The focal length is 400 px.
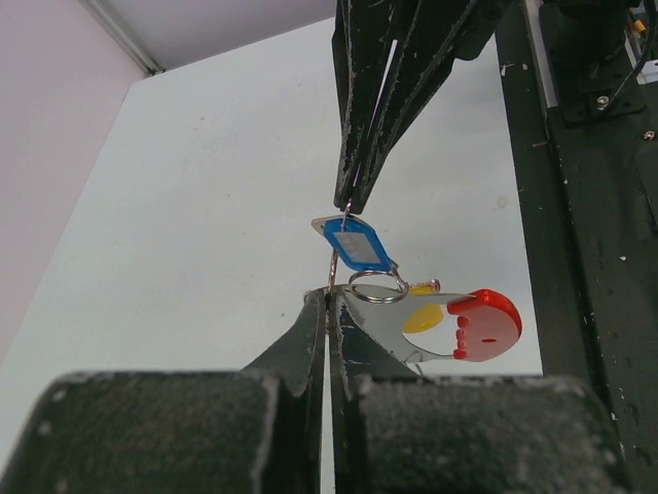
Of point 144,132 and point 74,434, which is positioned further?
point 144,132

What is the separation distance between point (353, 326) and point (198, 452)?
78mm

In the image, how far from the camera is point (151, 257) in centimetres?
56.2

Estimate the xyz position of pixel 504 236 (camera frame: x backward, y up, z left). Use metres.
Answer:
(-0.394, 0.014, -0.169)

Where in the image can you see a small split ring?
(375, 286)

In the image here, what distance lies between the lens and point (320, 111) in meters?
0.579

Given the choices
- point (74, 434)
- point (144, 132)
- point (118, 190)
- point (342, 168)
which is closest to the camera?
point (74, 434)

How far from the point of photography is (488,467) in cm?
3.0

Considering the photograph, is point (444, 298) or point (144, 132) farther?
point (144, 132)

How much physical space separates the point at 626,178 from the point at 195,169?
55.0 centimetres

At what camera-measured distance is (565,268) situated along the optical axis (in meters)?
0.361

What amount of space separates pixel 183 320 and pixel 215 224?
13.5cm

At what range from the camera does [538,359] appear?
0.330 metres

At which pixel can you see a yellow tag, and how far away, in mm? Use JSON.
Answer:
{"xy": [422, 319], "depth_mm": 200}

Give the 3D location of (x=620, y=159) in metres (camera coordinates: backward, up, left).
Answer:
(-0.381, 0.087, -0.276)

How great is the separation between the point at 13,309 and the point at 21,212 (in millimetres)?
147

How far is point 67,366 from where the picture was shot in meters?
0.523

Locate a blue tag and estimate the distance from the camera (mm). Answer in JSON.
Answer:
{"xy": [358, 245], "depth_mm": 173}

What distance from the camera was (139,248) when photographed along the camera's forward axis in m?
0.582

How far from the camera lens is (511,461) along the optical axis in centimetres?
3.0
